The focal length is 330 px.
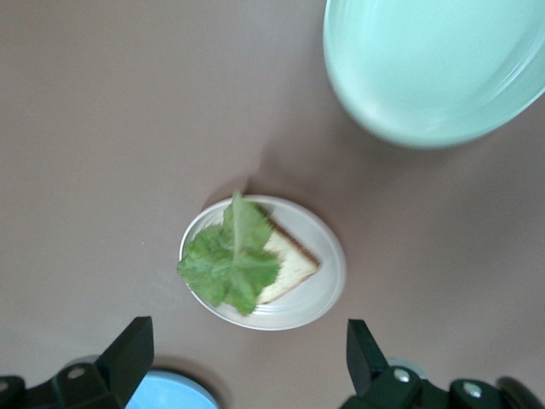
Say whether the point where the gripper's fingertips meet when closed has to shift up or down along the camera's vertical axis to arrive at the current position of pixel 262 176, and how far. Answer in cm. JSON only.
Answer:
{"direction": "up", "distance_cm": 9.2}

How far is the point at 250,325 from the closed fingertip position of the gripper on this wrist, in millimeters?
308

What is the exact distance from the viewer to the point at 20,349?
1.945 feet

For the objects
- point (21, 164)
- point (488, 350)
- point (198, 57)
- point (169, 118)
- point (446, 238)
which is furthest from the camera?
point (488, 350)

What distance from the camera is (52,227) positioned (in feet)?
1.47

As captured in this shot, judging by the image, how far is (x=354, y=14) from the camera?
10.94 inches

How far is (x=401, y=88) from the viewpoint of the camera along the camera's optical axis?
0.30m

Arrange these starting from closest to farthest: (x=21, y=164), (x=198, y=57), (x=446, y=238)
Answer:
(x=198, y=57), (x=446, y=238), (x=21, y=164)

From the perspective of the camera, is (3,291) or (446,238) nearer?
(446,238)

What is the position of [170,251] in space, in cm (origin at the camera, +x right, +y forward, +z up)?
(-13.9, 44.1, -6.1)

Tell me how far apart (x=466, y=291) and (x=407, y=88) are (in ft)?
0.88

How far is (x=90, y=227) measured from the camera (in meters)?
0.44

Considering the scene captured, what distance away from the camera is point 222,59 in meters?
0.32

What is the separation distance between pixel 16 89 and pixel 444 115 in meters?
0.45

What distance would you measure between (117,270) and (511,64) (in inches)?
20.32

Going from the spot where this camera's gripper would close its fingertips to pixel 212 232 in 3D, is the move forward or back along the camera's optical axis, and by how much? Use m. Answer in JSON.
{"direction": "forward", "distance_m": 0.187}

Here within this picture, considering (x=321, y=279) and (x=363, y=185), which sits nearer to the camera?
(x=363, y=185)

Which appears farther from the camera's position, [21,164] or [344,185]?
[21,164]

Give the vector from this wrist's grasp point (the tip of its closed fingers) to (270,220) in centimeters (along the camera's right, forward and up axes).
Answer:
(0.6, 21.6, 4.3)

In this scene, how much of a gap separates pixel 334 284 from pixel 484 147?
0.22 meters

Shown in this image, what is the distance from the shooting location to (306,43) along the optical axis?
0.30m

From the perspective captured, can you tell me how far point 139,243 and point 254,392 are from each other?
1.087 ft

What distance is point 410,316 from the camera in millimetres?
440

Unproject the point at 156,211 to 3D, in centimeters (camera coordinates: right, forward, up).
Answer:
(-14.8, 41.3, -0.7)

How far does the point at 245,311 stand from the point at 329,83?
23.4cm

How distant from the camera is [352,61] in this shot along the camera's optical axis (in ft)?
0.96

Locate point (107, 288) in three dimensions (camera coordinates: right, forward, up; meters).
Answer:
(-0.249, 0.489, -0.123)
